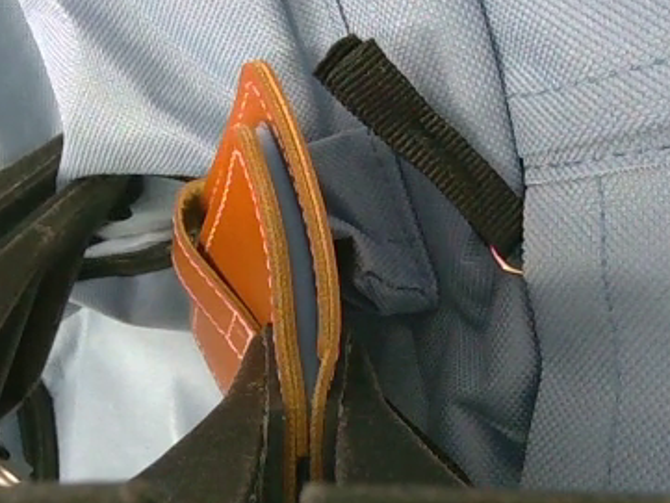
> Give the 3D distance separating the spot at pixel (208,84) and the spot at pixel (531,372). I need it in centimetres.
9.4 centimetres
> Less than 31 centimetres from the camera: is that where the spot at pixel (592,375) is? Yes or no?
yes
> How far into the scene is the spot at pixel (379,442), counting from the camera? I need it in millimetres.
91 millimetres
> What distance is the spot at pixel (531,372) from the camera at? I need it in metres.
0.156 metres
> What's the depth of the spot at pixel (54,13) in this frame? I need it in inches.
6.5 inches
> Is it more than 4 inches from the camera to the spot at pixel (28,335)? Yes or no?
yes
